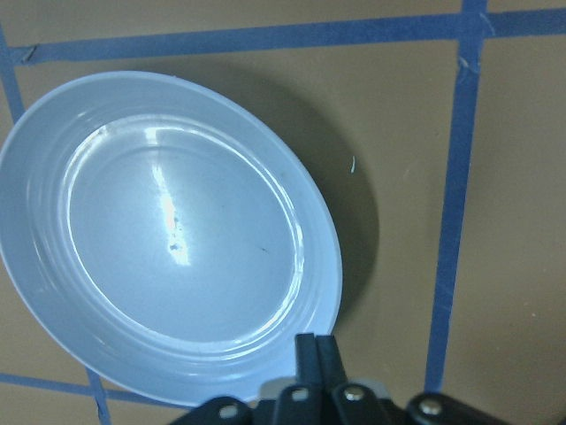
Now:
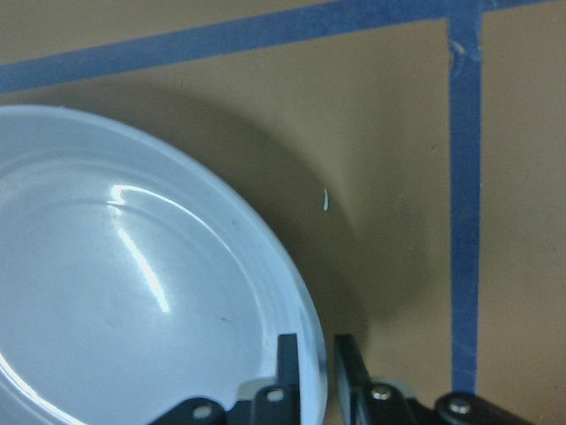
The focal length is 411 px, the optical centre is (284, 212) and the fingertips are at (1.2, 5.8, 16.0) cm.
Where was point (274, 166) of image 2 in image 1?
[318, 135]
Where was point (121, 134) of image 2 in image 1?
[209, 99]
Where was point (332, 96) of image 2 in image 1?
[367, 88]
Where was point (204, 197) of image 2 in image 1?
[264, 152]
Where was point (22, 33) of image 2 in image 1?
[137, 14]
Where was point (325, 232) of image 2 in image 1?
[350, 189]
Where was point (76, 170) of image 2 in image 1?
[166, 123]
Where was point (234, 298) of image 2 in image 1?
[274, 235]
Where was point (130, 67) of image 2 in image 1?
[218, 50]
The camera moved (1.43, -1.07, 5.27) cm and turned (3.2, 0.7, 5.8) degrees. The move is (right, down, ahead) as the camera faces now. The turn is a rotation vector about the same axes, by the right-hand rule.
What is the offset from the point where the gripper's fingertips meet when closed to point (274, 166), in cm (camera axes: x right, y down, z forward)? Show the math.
In image 1: (318, 135)
Lens distortion: small
Corrected for the turn = (318, 135) rotated by (-3.2, -0.7, -5.8) degrees = (306, 156)
Shift in x = 306 − 274 = 32 px
Pixels from centre = 306 − 284 = 22 px
Depth = (focal length × move right − pixels from centre × move ahead) ÷ shift = (411 × 1.43 − 22 × 5.27) ÷ 32 = (587.73 − 115.94) ÷ 32 = 471.79 ÷ 32 = 14.7 cm
Right of the camera = (x − centre x) × depth ÷ focal length = (274 − 284) × 14.7 ÷ 411 = -0.4 cm
Down from the camera = (y − centre y) × depth ÷ focal length = (166 − 212) × 14.7 ÷ 411 = -1.6 cm
Offset = (right, down, depth) − fingertips = (-0.4, -1.6, 14.7) − (1.2, 5.8, 16.0) = (-1.6, -7.4, -1.3) cm
Between the fingers? no
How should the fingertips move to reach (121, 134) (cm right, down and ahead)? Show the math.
In image 1: (209, 99)
Lens distortion: small
Corrected for the turn = (209, 99) rotated by (-3.2, -0.7, -5.8) degrees = (195, 131)
Shift in x = 195 − 121 = 74 px
Pixels from centre = 195 − 284 = -89 px
Depth = (focal length × move right − pixels from centre × move ahead) ÷ shift = (411 × 1.43 − (-89) × 5.27) ÷ 74 = (587.73 − (-469.03)) ÷ 74 = 1056.76 ÷ 74 = 14.3 cm
Right of the camera = (x − centre x) × depth ÷ focal length = (121 − 284) × 14.3 ÷ 411 = -5.7 cm
Down from the camera = (y − centre y) × depth ÷ focal length = (134 − 212) × 14.3 ÷ 411 = -2.7 cm
Offset = (right, down, depth) − fingertips = (-5.7, -2.7, 14.3) − (1.2, 5.8, 16.0) = (-6.9, -8.5, -1.7) cm
Between the fingers? no
